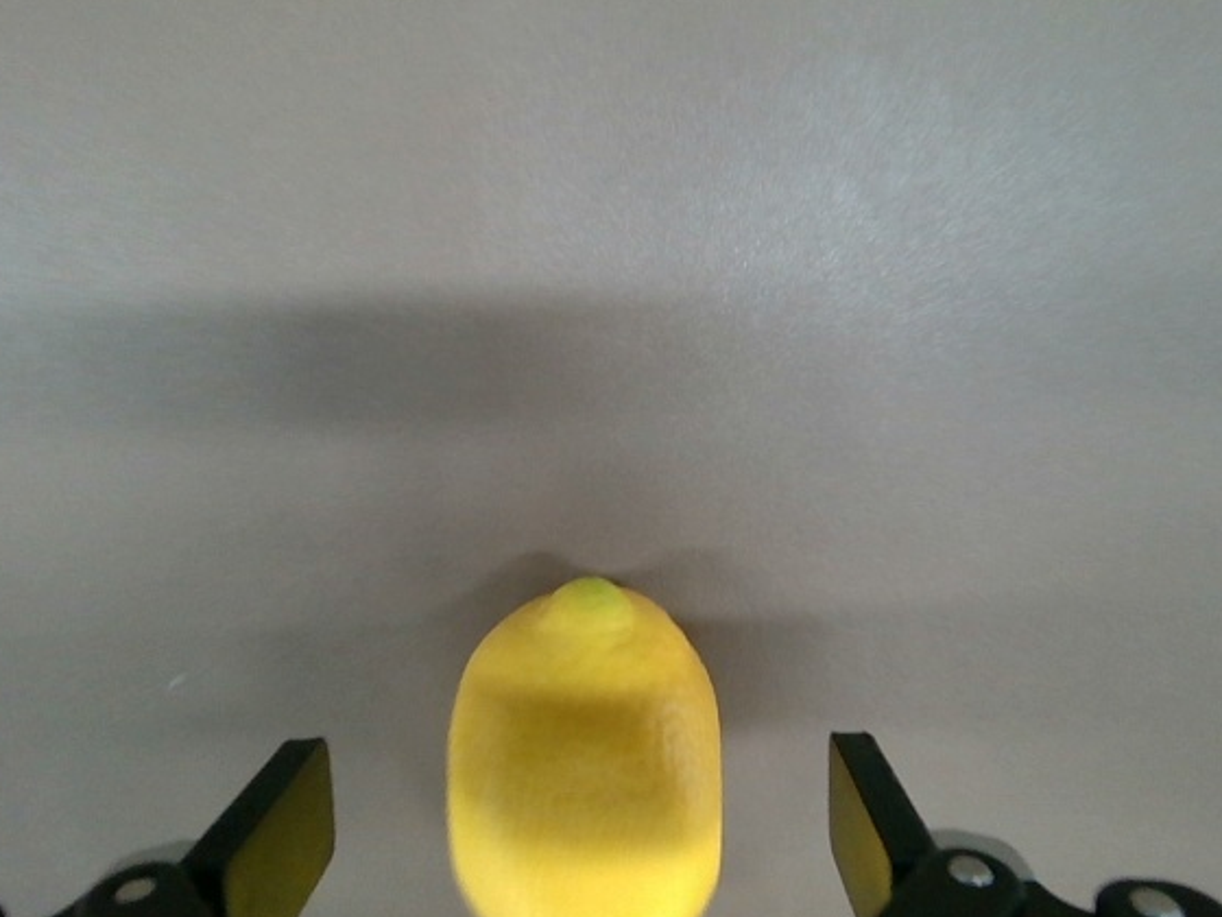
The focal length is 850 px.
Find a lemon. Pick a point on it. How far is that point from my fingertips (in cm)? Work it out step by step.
Where the fingertips would meet: at (580, 749), depth: about 16.4 cm
Lemon: at (583, 749), depth: about 16.1 cm
Forward = object depth - fingertip depth = 16.1 - 16.4 = -0.3 cm
Right of the fingertips: about 0.1 cm
Down from the fingertips: about -0.1 cm
Straight-line distance = sqrt(forward^2 + right^2 + down^2) = sqrt((-0.3)^2 + 0.1^2 + (-0.1)^2) = 0.3 cm
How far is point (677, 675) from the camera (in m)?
0.176
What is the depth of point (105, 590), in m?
0.212
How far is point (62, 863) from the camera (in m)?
0.226
